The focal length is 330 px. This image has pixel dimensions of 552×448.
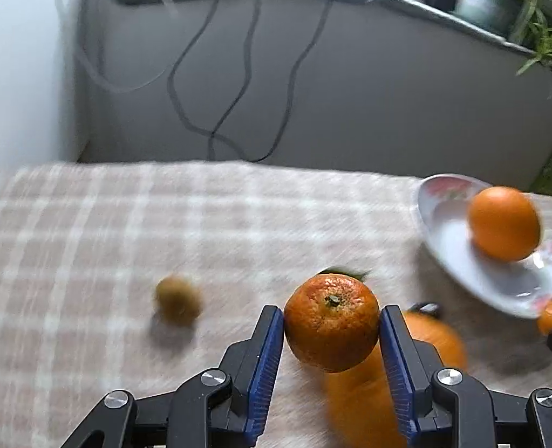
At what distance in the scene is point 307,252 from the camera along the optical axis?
250mm

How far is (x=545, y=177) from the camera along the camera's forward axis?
29.81 inches

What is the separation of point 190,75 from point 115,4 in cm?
18.5

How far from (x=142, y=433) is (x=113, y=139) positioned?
0.59 meters

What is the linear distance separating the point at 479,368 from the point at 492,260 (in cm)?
12.1

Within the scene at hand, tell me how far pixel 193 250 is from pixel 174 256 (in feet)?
0.05

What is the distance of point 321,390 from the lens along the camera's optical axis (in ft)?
0.56

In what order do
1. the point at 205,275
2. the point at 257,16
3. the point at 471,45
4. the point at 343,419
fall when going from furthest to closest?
the point at 471,45, the point at 257,16, the point at 205,275, the point at 343,419

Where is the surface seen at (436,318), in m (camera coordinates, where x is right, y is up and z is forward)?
(0.105, -0.063, 0.195)

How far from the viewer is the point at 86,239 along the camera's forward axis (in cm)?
22.3

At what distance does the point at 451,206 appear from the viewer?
0.30 meters

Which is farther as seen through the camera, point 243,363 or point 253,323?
point 253,323

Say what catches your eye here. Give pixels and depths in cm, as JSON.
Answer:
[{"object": "mandarin", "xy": [332, 323], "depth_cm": 11.1}, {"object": "brown kiwi-like fruit", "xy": [177, 298], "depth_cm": 18.1}]

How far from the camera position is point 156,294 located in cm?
18.3

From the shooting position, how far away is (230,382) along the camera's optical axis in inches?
3.12

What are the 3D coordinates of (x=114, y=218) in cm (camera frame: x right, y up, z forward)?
(-12.9, 0.5, 24.3)

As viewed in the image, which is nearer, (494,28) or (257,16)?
(257,16)

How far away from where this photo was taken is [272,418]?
0.16 metres
